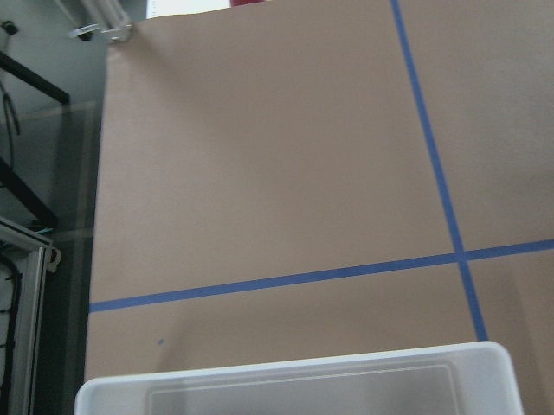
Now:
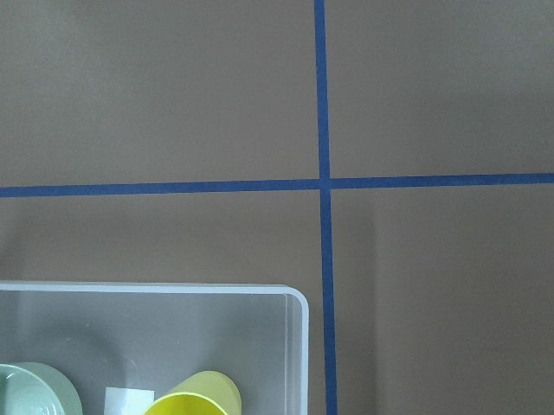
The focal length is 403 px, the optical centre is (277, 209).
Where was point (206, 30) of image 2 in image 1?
[329, 144]
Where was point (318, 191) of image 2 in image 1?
[456, 264]
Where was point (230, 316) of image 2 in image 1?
[398, 395]
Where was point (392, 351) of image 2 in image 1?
out of view
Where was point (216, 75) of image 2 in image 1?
[344, 177]
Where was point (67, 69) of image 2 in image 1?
[216, 187]
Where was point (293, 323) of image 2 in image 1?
[462, 396]
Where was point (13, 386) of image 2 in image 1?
out of view
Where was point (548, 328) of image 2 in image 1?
out of view
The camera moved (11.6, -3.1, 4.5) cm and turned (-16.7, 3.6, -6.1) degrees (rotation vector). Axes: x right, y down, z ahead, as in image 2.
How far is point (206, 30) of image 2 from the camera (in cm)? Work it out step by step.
In image 1: (329, 144)
Lens distortion: small
Corrected for the turn = (329, 144) rotated by (16.7, -3.6, 6.1) degrees = (321, 20)
Disparity in x = 321 - 206 = 115 px
Pixels from centre = 321 - 277 = 44 px
Depth = (focal length * move right - pixels from centre * move ahead) / disparity = (403 * 11.6 - 44 * 4.5) / 115 = (4674.8 - 198) / 115 = 4476.8 / 115 = 38.9 cm
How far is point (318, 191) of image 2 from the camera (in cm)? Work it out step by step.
In image 1: (456, 264)
Lens distortion: small
Corrected for the turn = (456, 264) rotated by (16.7, -3.6, 6.1) degrees = (425, 163)
Disparity in x = 425 - 318 = 107 px
Pixels from centre = 425 - 277 = 148 px
Depth = (focal length * move right - pixels from centre * move ahead) / disparity = (403 * 11.6 - 148 * 4.5) / 107 = (4674.8 - 666) / 107 = 4008.8 / 107 = 37.5 cm
